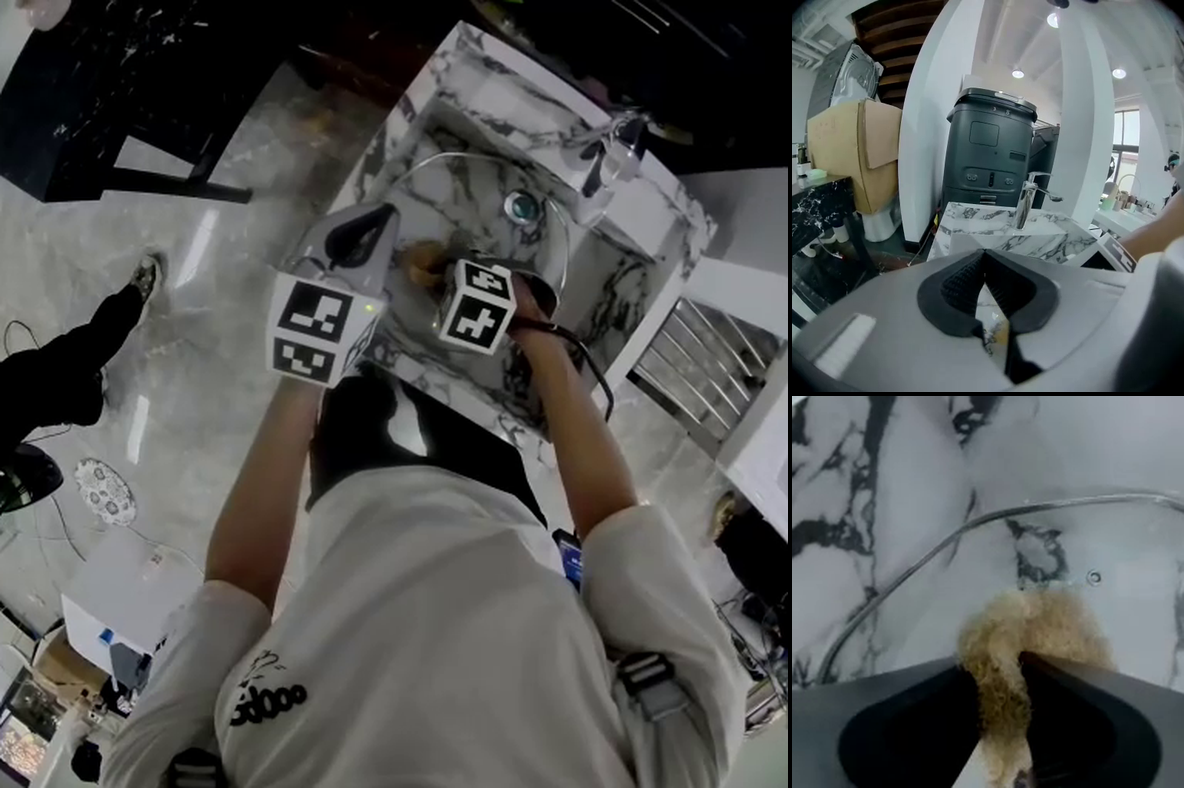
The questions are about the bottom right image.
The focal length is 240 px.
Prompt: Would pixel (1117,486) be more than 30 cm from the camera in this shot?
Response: no

